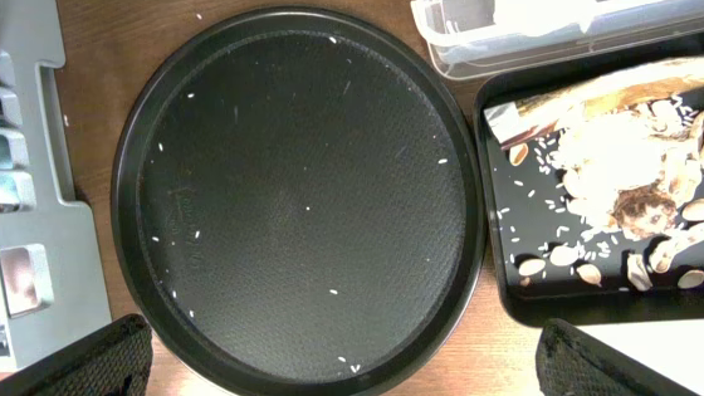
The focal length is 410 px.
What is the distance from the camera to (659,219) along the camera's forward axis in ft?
0.924

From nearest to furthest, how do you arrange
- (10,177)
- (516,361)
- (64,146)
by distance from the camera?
(516,361)
(10,177)
(64,146)

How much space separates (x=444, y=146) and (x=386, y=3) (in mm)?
135

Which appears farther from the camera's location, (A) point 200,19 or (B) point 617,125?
(A) point 200,19

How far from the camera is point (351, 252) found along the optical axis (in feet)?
1.208

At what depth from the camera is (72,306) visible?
0.408m

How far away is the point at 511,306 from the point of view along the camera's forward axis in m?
0.318

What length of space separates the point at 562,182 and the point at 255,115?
271mm

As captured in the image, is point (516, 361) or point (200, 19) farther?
point (200, 19)

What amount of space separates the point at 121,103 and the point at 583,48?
0.436 meters

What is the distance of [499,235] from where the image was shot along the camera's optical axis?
0.334m

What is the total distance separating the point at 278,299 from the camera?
1.280 feet

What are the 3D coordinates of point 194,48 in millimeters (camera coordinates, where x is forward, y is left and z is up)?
(380, 150, 142)

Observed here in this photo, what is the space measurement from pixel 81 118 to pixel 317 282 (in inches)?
12.65

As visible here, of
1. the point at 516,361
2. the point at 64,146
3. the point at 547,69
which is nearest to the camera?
the point at 547,69

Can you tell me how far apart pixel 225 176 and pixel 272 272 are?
103 mm

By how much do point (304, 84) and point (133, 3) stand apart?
21.6cm

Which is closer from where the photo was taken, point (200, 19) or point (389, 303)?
point (389, 303)

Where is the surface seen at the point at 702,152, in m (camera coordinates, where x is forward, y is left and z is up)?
(0.293, -0.249, 0.032)

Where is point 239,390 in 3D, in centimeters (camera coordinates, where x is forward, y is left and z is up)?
(39.5, 10.9, -18.7)

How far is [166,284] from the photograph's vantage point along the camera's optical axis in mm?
421

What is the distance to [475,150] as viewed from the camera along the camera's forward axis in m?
0.324

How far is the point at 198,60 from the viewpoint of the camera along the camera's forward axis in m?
0.388
